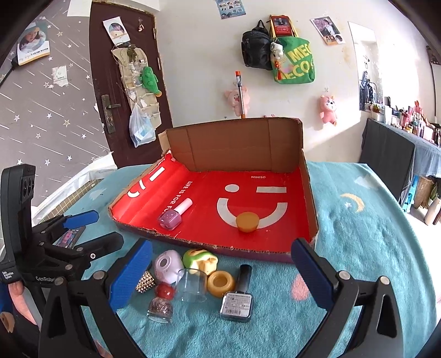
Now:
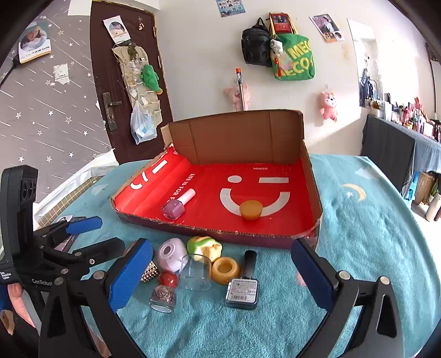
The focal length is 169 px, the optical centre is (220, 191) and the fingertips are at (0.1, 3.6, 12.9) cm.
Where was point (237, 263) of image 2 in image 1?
[232, 277]
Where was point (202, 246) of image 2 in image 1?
[197, 260]
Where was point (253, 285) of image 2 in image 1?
[247, 300]
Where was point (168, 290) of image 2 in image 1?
[165, 302]
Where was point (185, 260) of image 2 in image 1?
[181, 273]
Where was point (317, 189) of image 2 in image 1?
[314, 202]
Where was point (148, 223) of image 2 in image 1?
[145, 234]
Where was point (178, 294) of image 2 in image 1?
[174, 306]
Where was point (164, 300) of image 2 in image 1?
[161, 312]
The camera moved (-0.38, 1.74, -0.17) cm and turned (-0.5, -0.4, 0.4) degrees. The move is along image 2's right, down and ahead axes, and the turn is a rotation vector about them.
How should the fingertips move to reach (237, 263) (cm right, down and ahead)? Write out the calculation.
Same point in image 1: (232, 277)
Lens distortion: too large to triangulate
Depth by eye ~ 19.6 cm
Right of the camera ~ 2.0 cm
Down from the camera ~ 9.0 cm
From the fingertips = (right, down, depth) - fingertips = (2.0, 9.0, 19.6) - (0.1, 3.6, 12.9) = (1.9, 5.4, 6.7) cm
Between the fingers? no
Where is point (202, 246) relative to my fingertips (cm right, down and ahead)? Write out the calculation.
Same point in image 1: (197, 260)
Lens distortion: too large to triangulate
Depth by eye ~ 20.4 cm
Right of the camera ~ -2.4 cm
Down from the camera ~ 6.9 cm
From the fingertips = (right, down, depth) - fingertips = (-2.4, 6.9, 20.4) - (0.1, 3.6, 12.9) = (-2.5, 3.3, 7.5) cm
Between the fingers? no
